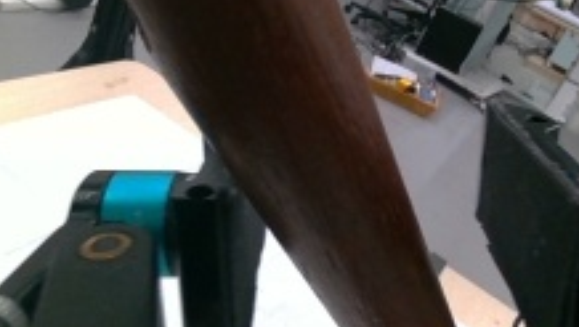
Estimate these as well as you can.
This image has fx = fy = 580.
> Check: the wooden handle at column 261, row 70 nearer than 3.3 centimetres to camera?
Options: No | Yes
No
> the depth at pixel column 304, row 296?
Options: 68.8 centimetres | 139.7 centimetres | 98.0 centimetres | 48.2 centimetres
48.2 centimetres
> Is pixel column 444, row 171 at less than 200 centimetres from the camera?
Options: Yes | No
No
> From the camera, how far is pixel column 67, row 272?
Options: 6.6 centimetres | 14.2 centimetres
6.6 centimetres
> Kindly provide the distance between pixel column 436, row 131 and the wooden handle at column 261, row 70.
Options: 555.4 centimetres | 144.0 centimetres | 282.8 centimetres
282.8 centimetres
